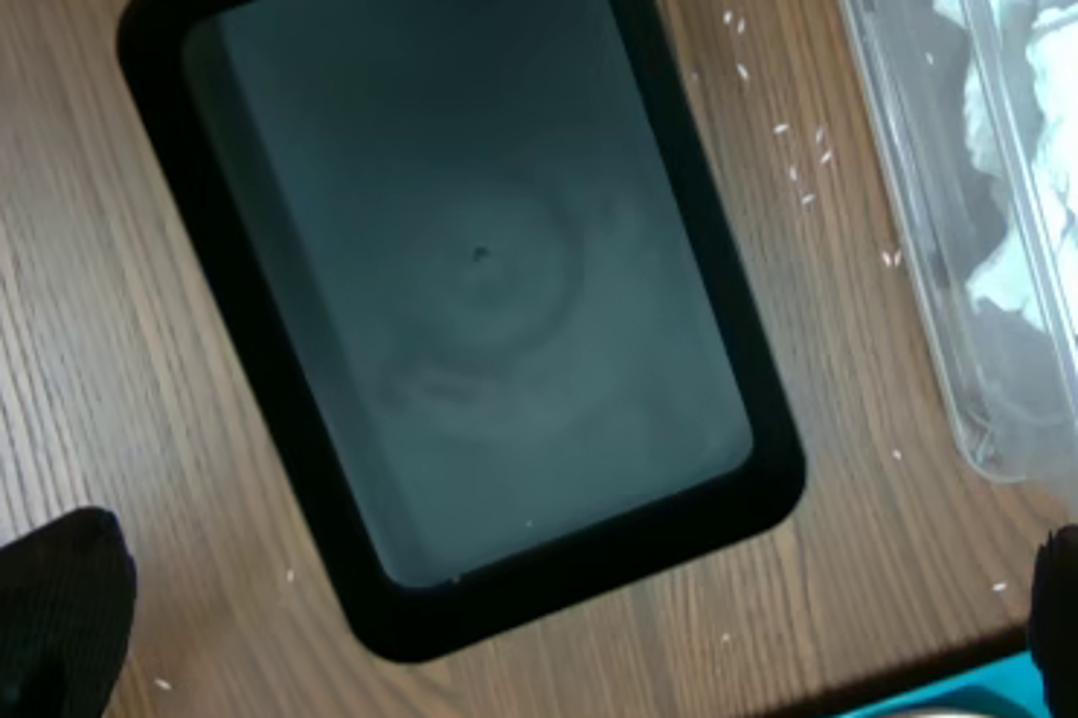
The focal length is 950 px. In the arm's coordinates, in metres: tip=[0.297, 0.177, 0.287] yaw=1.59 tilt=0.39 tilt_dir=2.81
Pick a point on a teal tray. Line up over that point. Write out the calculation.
Teal tray: pixel (995, 690)
Going straight down, the gripper lands at: (481, 245)
Gap right in the image ~ 0.234 m
Gap up in the image ~ -0.204 m
Image right, in the arm's axes = (cos(yaw), sin(yaw)) = (cos(1.59), sin(1.59)) = (-0.019, 1.000)
Image up, in the arm's axes = (-sin(yaw), cos(yaw)) = (-1.000, -0.019)
Move = gap right * image right + gap up * image up = 0.234 * (-0.019, 1.000) + (-0.204) * (-1.000, -0.019) = (0.200, 0.238) m
Goal = tip + move = (0.297, 0.177) + (0.200, 0.238) = (0.497, 0.415) m
Length of the move = sqrt(0.200**2 + 0.238**2) = 0.311 m
Lined up before moving (within 0.02 m)? 0.311 >= 0.02, so no
